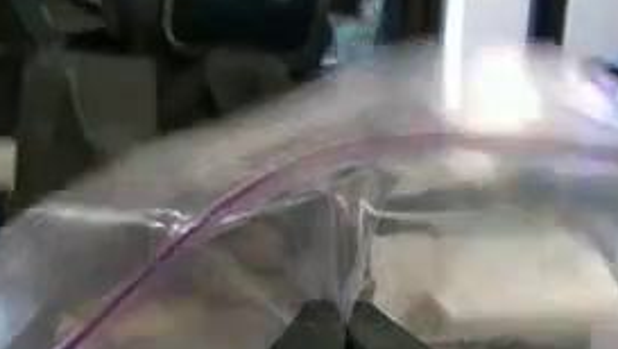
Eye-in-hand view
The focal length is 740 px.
the point at column 184, row 3 camera depth (metres): 0.203
the point at column 259, row 19 depth (from camera) (metres): 0.204
camera depth of the point at column 191, row 32 (metres): 0.205
the point at column 184, row 3 → the point at column 309, row 44 length (metres): 0.036
